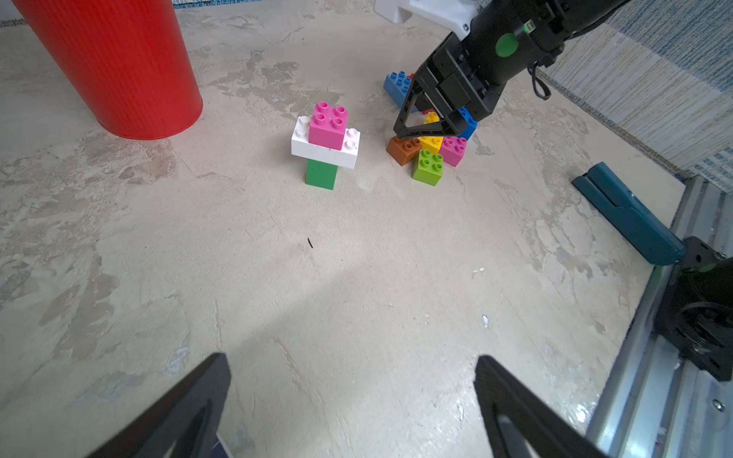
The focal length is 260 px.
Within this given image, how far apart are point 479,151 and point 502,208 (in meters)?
0.096

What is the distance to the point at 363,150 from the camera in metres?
0.328

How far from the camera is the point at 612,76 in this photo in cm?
51.5

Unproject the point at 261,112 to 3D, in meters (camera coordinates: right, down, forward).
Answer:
(-0.121, -0.131, 0.326)

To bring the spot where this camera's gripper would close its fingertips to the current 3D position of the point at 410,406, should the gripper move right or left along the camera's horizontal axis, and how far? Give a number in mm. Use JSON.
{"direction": "right", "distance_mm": 43}

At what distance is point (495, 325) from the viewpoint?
0.821 ft

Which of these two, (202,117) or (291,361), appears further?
(202,117)

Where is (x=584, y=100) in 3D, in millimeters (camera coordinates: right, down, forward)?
(502, -252, 562)

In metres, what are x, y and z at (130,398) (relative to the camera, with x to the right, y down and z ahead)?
(-0.153, 0.112, 0.173)

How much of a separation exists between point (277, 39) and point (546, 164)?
18.22 inches

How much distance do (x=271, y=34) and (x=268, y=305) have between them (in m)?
0.406

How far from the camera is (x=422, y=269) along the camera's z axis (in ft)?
0.865

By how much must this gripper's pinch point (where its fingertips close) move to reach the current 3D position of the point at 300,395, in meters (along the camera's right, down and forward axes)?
(-0.042, 0.071, 0.097)

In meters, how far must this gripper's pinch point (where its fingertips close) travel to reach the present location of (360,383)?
0.128

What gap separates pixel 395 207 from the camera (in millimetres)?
295

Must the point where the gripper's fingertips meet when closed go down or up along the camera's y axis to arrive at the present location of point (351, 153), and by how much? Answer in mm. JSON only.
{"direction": "up", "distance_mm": 114}

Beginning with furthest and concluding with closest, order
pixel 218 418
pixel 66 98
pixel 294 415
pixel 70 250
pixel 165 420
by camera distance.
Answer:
pixel 66 98 → pixel 70 250 → pixel 294 415 → pixel 218 418 → pixel 165 420

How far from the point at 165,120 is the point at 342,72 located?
250 millimetres

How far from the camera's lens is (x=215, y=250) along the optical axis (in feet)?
0.762

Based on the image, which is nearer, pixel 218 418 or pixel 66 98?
pixel 218 418

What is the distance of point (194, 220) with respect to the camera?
0.242 meters

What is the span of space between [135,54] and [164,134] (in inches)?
3.03

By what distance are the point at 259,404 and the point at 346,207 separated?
17.8 centimetres

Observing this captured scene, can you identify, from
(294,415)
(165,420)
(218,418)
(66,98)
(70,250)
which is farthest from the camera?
(66,98)

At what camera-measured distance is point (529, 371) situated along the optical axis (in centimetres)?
23.5

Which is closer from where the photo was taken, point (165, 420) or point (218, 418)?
point (165, 420)

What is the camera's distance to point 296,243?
250mm
